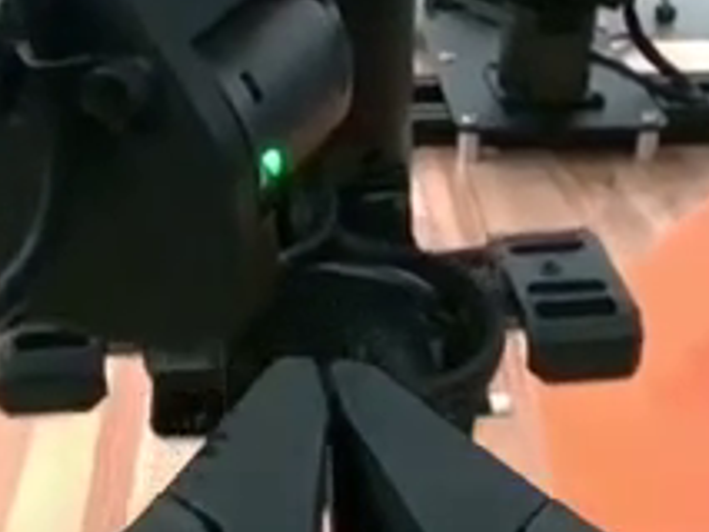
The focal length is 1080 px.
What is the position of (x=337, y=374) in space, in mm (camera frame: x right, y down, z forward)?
(-2, 10, 102)

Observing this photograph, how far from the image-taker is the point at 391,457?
3.28 inches

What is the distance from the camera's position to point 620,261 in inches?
22.40

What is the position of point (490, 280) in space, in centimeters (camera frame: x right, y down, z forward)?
(3.5, 0.4, 29.0)

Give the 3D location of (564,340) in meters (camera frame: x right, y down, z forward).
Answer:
(0.051, 0.018, 0.277)

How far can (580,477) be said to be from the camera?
429mm

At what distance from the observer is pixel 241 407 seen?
92mm

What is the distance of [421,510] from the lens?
7.5 cm

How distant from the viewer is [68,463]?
1.394ft

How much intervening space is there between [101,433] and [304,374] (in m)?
0.360

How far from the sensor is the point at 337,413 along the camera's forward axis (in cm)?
9.2

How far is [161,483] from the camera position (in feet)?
1.371

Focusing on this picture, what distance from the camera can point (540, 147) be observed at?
2.225 ft
